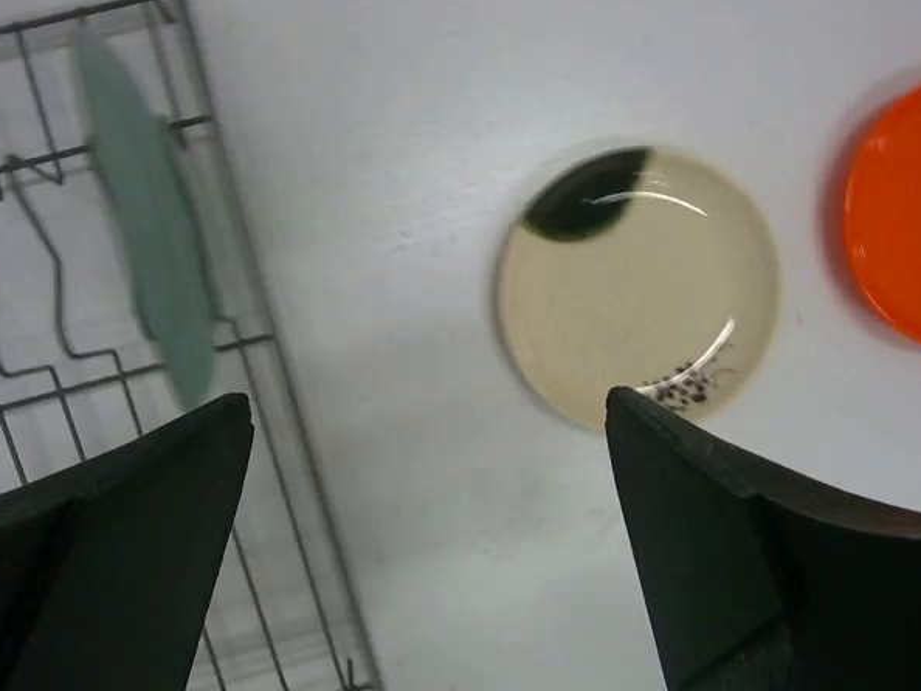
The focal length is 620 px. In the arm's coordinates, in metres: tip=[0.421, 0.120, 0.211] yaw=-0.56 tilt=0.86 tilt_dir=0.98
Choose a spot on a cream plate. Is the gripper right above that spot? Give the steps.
Cream plate: pixel (641, 273)
Where the gripper would land: (427, 356)
Offset right in the picture ≈ 0.115 m
Offset up in the picture ≈ 0.044 m
Picture right, in the arm's axes = (cos(yaw), sin(yaw)) = (cos(-0.56), sin(-0.56)) = (0.847, -0.531)
Picture up, in the arm's axes = (-sin(yaw), cos(yaw)) = (0.531, 0.847)
Move = offset right × picture right + offset up × picture up = 0.115 × (0.847, -0.531) + 0.044 × (0.531, 0.847) = (0.121, -0.024) m
New position = tip + move = (0.421, 0.120) + (0.121, -0.024) = (0.542, 0.096) m
Distance to move = √(0.121² + (-0.024)²) = 0.123 m
Lined up (within 0.02 m)? 0.123 ≥ 0.02, so no
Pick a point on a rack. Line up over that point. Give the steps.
Rack: pixel (59, 380)
Where the gripper would land: (427, 356)
Offset right in the picture ≈ -0.197 m
Offset up in the picture ≈ -0.010 m
Picture right, in the arm's axes = (cos(yaw), sin(yaw)) = (cos(-0.56), sin(-0.56)) = (0.847, -0.531)
Picture up, in the arm's axes = (-sin(yaw), cos(yaw)) = (0.531, 0.847)
Move = offset right × picture right + offset up × picture up = -0.197 × (0.847, -0.531) + (-0.010) × (0.531, 0.847) = (-0.172, 0.096) m
New position = tip + move = (0.421, 0.120) + (-0.172, 0.096) = (0.249, 0.216) m
Distance to move = √((-0.172)² + 0.096²) = 0.197 m
Already lined up (within 0.02 m)? 0.197 ≥ 0.02, so no
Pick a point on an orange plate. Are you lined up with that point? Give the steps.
Orange plate: pixel (892, 225)
Where the gripper would land: (427, 356)
Offset right in the picture ≈ 0.250 m
Offset up in the picture ≈ 0.068 m
Picture right, in the arm's axes = (cos(yaw), sin(yaw)) = (cos(-0.56), sin(-0.56)) = (0.847, -0.531)
Picture up, in the arm's axes = (-sin(yaw), cos(yaw)) = (0.531, 0.847)
Move = offset right × picture right + offset up × picture up = 0.250 × (0.847, -0.531) + 0.068 × (0.531, 0.847) = (0.248, -0.075) m
New position = tip + move = (0.421, 0.120) + (0.248, -0.075) = (0.669, 0.045) m
Distance to move = √(0.248² + (-0.075)²) = 0.259 m
Lined up (within 0.02 m)? 0.259 ≥ 0.02, so no
